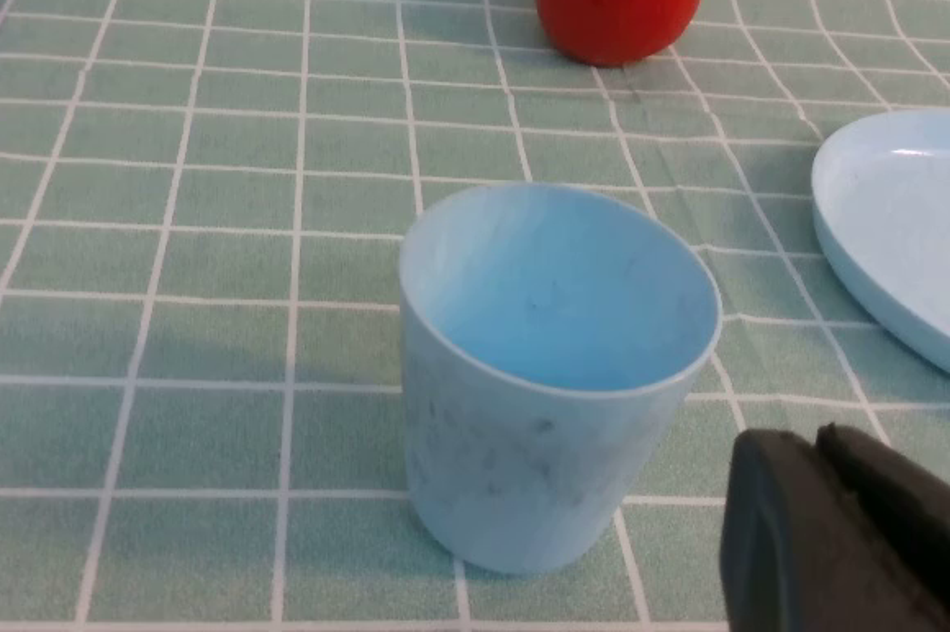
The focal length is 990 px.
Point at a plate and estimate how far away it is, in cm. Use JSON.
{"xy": [882, 169], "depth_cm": 43.3}
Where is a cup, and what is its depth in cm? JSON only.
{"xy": [562, 313], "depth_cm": 27.5}
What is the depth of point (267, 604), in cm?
24.9
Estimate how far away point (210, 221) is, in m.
0.368
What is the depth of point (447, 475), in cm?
24.1
